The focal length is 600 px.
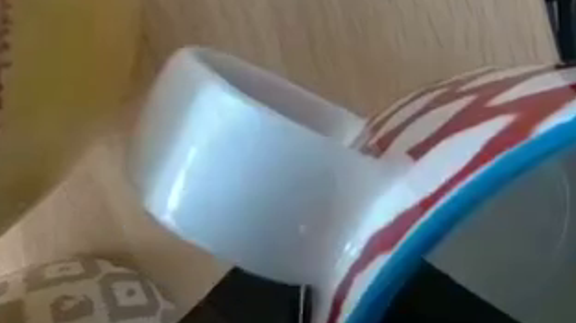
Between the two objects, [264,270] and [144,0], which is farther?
[144,0]

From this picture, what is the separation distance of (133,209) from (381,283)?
0.114m

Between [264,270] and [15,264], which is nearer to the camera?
[264,270]

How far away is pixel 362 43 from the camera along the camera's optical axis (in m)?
0.158

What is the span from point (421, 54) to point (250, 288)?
0.330 ft

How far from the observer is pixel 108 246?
0.168 m

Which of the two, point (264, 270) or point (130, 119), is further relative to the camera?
point (130, 119)

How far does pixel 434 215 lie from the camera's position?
0.065 meters

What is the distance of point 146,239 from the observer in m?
0.168

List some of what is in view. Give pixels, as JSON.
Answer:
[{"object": "handle", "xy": [239, 172]}]

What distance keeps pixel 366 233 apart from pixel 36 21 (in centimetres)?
4.7

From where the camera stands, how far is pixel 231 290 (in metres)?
0.077

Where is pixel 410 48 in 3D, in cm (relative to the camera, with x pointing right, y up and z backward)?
(3.2, 3.0, -15.8)

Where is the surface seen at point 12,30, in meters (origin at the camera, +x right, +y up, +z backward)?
(-0.028, 0.013, -0.060)

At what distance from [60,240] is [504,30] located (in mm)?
135

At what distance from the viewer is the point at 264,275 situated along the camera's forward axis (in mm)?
83

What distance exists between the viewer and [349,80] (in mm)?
160

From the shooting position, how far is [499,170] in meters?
0.064
